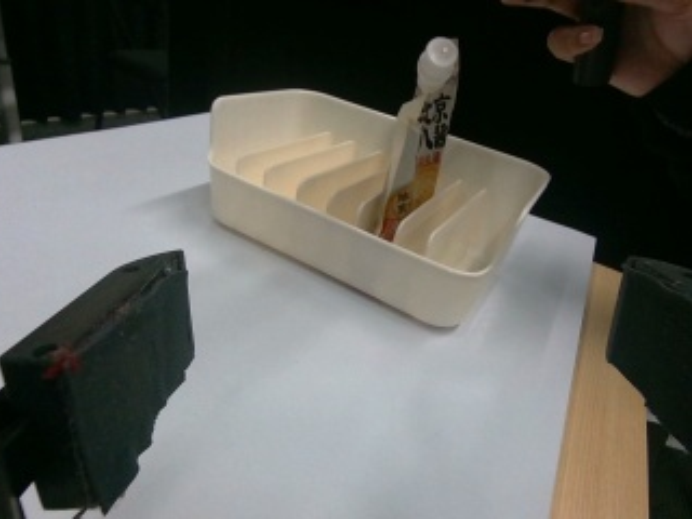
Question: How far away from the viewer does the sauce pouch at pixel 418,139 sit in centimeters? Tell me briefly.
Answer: About 29.4 cm from the camera.

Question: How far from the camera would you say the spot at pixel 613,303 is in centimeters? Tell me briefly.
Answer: Maybe 41.2 cm.

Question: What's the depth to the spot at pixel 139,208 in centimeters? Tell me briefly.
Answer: I'd estimate 37.5 cm.

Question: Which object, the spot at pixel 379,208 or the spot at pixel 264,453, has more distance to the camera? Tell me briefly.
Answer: I think the spot at pixel 379,208.

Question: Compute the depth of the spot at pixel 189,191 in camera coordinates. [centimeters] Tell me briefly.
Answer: The camera is 41.6 cm from the spot at pixel 189,191.

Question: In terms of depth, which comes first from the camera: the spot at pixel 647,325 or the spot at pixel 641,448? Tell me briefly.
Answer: The closer one is the spot at pixel 647,325.

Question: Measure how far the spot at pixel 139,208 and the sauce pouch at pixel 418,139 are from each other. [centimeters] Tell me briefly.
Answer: About 22.7 cm, straight-line.

